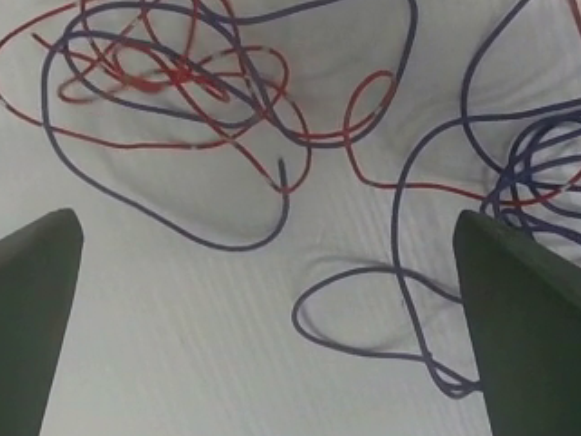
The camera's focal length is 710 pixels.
**Question:** Depth-wise, point (473, 114) or point (518, 382): which comes first? Tell me briefly.
**Answer:** Point (518, 382) is closest.

**Question:** Depth-wise, point (46, 207) or point (466, 223): which comes first? Tell me briefly.
**Answer:** Point (466, 223) is closest.

**Question:** Depth-wise, point (116, 55) or point (143, 433): which comes first? Tell me briefly.
**Answer:** Point (116, 55) is closest.

**Question:** i need the depth for point (85, 82)
Tell me briefly.
**Answer:** Point (85, 82) sits about 23.1cm away.

**Question:** How far do you reckon point (518, 382) is from point (473, 114)? Tell me briefly.
**Answer:** Around 11.2cm.

**Question:** In the actual world, point (116, 55) is how far from point (466, 223)? Tell me briefly.
**Answer:** I get 13.3cm.

**Question:** Find the distance between point (46, 207) and point (143, 433). Tell me briefly.
**Answer:** The distance is about 9.7cm.

